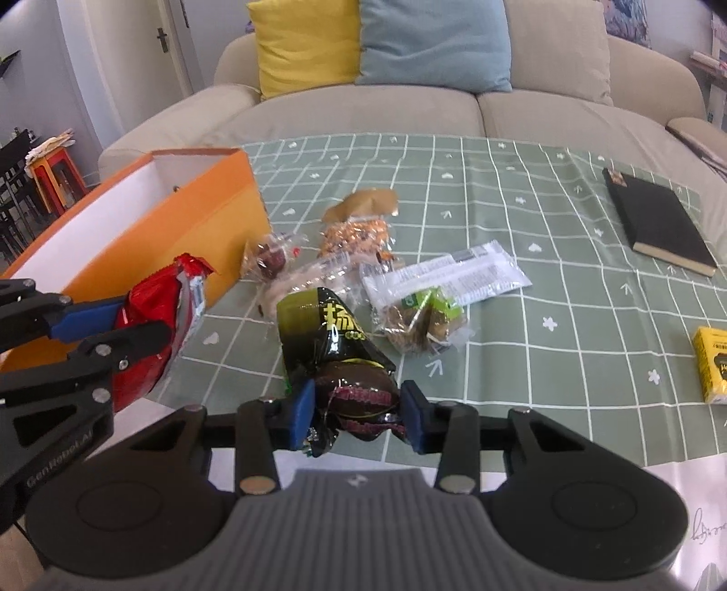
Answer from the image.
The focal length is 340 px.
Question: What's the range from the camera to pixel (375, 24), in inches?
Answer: 28.5 inches

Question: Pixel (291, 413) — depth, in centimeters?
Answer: 9.6 centimeters

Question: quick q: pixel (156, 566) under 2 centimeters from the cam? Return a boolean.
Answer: false

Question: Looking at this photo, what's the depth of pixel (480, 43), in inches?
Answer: 26.2 inches

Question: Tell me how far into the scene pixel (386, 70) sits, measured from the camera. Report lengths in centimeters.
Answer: 78.4 centimeters

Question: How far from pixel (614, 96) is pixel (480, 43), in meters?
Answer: 0.488 meters

